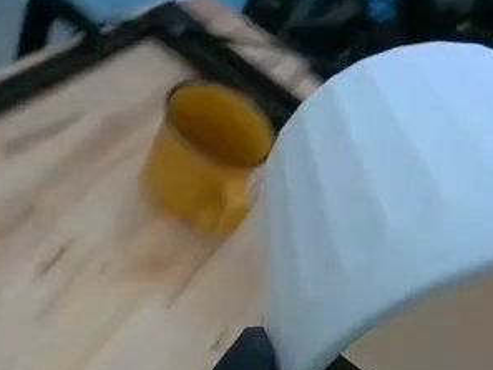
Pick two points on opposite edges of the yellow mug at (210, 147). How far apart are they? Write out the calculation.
Physical size ≈ 13.7 cm
Edges: (185, 219), (231, 91)
Size in pixels = √((231 − 185)² + (219 − 91)²) = 136 px
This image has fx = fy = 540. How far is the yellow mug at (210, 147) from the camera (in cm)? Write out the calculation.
Depth = focal length × physical size ÷ size in pixels = 540 × 13.7 ÷ 136 = 54.4 cm
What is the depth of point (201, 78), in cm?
69.6
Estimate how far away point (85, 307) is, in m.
0.44
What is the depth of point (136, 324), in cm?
45.3
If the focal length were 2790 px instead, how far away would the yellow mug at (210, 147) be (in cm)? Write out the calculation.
Depth = focal length × physical size ÷ size in pixels = 2790 × 13.7 ÷ 136 = 281.1 cm
